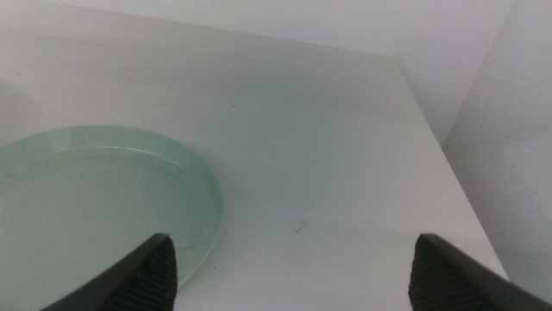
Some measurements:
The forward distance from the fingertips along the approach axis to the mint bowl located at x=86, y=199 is 16.0 cm.
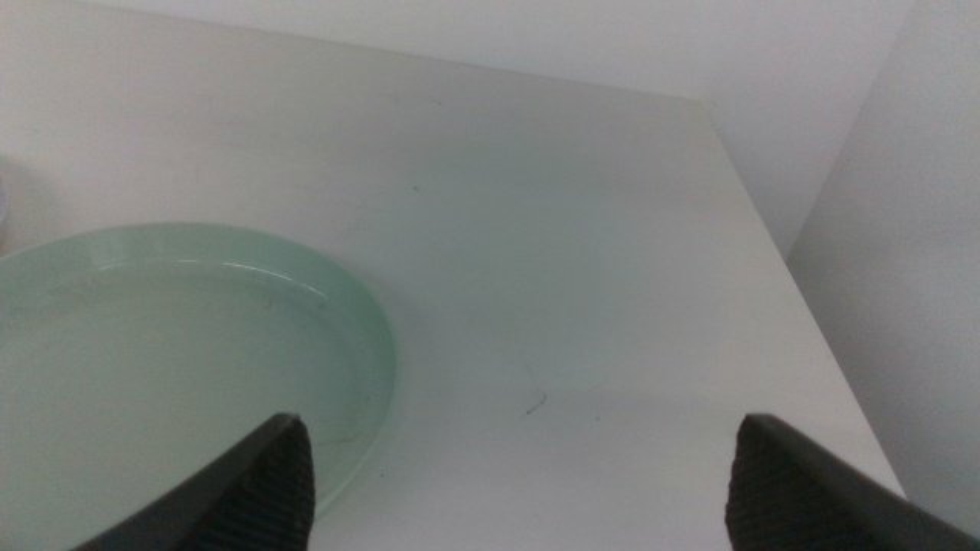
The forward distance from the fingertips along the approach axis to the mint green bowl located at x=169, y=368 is 15.4 cm.
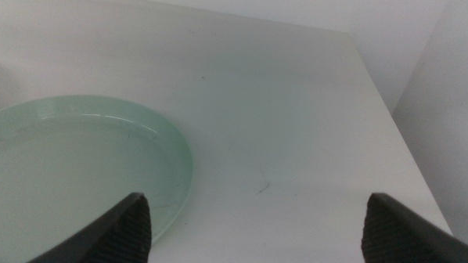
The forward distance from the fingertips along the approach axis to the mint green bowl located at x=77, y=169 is 15.4 cm.
